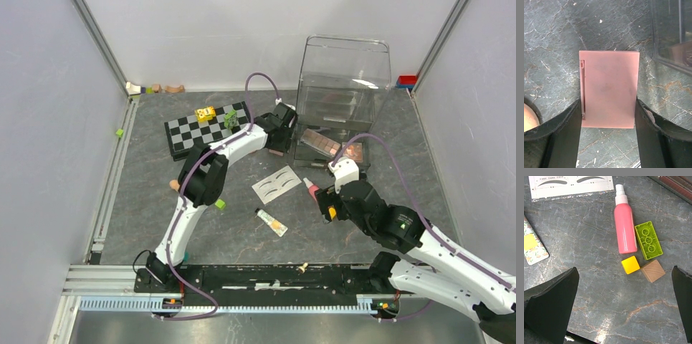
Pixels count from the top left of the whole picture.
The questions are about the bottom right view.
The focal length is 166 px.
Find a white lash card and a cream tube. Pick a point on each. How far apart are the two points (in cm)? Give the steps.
White lash card: at (570, 177), depth ≈ 31.1 cm
Cream tube: at (526, 238), depth ≈ 28.4 cm
Difference in the image plane ≈ 13.6 cm
Depth difference = 31.1 − 28.4 = 2.7 cm
Straight-line distance = √(difference in the image plane² + depth difference²) = √(13.6² + 2.7²) = 13.9 cm
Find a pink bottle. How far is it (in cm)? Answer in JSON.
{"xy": [625, 227], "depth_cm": 28.5}
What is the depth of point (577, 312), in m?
0.297
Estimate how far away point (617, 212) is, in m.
0.290
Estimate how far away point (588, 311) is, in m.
0.299
